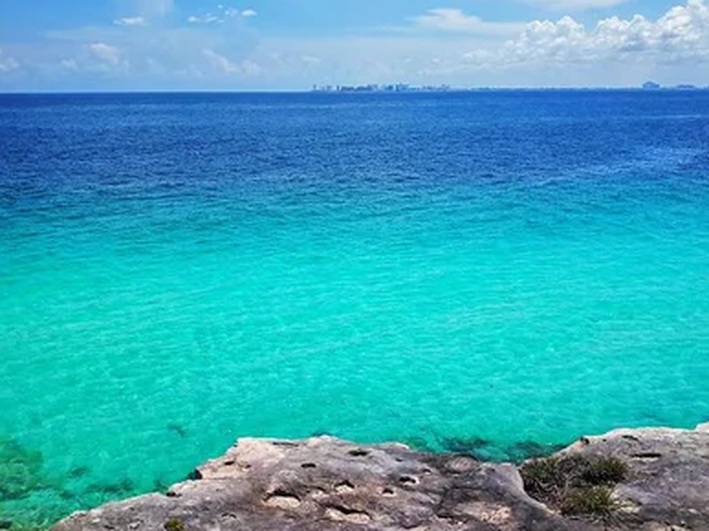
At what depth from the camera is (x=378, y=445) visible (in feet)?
61.9

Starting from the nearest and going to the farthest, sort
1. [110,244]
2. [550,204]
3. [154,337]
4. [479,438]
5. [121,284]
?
[479,438]
[154,337]
[121,284]
[110,244]
[550,204]

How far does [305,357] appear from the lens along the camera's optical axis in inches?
1195

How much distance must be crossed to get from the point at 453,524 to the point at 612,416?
44.4 ft

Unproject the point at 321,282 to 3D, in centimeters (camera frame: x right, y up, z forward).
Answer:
(-182, -92, 3928)

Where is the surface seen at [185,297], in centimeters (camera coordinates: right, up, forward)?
(-866, -162, 3670)

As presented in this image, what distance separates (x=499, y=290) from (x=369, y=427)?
50.8 ft

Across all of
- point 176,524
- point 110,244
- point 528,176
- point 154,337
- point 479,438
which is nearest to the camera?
point 176,524

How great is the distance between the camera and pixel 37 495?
20990 millimetres

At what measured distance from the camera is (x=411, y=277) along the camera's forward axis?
4033 cm

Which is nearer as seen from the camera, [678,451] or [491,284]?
[678,451]

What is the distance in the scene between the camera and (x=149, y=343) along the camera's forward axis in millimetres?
31122

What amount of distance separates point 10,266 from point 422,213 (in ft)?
99.4

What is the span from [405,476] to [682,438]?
7638mm

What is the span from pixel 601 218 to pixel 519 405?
32.1m

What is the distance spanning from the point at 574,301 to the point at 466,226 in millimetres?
16514

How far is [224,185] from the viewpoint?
229 feet

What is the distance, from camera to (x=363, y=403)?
2682 centimetres

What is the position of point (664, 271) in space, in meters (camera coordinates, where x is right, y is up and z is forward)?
(17.65, -0.31, 41.49)

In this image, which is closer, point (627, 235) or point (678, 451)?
point (678, 451)

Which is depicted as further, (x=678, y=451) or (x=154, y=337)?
(x=154, y=337)

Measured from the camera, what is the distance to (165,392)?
27110mm

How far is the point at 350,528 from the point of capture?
1461cm
